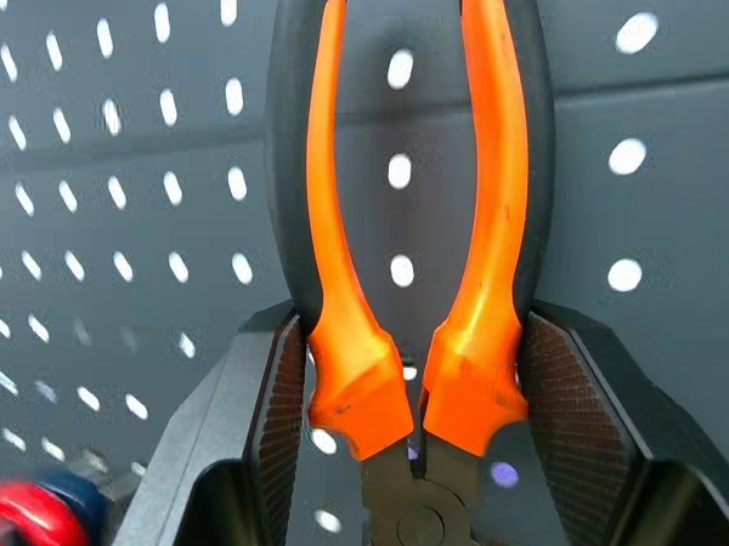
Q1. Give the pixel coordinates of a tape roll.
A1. tape roll not visible

